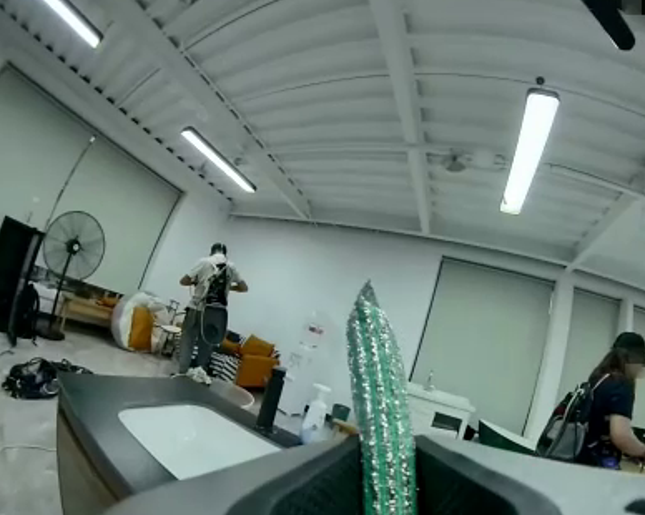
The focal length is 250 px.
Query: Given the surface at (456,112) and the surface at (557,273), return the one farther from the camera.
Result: The surface at (557,273)
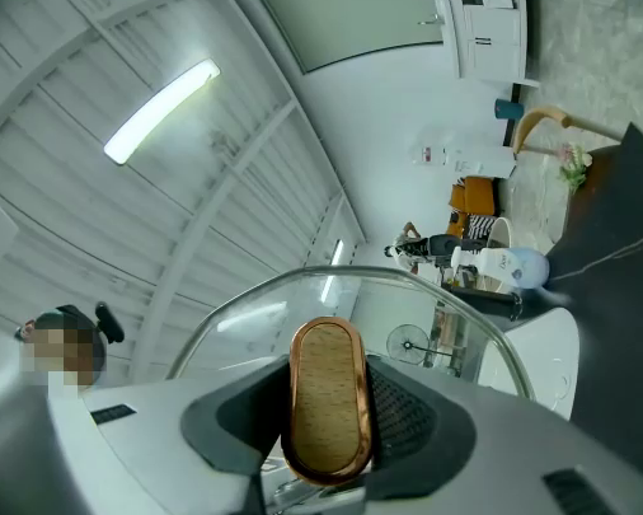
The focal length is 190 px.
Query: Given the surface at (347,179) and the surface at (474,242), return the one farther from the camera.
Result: The surface at (347,179)
